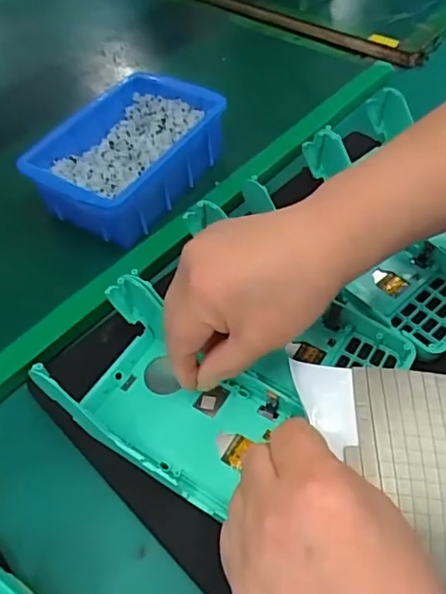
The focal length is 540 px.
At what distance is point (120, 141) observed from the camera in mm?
440

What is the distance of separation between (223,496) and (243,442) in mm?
33

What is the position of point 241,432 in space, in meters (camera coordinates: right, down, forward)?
(0.011, 0.079, 0.315)

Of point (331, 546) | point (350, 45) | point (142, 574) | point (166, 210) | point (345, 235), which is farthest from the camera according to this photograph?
point (350, 45)

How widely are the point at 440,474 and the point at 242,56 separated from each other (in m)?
0.47

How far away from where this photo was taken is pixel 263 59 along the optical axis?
57.2 centimetres

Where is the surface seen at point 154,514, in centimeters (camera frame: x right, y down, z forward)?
(-3.7, 11.8, 29.4)

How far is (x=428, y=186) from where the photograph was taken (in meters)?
0.25

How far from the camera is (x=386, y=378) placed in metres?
0.31

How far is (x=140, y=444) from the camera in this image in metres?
0.31

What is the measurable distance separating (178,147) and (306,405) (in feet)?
0.68

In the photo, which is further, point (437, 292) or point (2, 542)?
point (437, 292)

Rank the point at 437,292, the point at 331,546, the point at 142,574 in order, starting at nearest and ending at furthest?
1. the point at 331,546
2. the point at 142,574
3. the point at 437,292

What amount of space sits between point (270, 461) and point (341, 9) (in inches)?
22.72

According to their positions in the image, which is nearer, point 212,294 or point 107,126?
point 212,294

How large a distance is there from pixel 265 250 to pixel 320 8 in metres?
0.50

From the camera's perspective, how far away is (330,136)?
387mm

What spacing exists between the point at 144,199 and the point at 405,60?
34.0cm

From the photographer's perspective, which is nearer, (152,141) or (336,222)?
(336,222)

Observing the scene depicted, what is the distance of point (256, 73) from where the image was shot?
0.58 metres

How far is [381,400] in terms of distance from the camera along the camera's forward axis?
0.30 meters

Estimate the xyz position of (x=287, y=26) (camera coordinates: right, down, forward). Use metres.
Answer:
(0.075, -0.311, 0.608)

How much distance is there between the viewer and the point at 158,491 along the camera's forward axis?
0.30 m
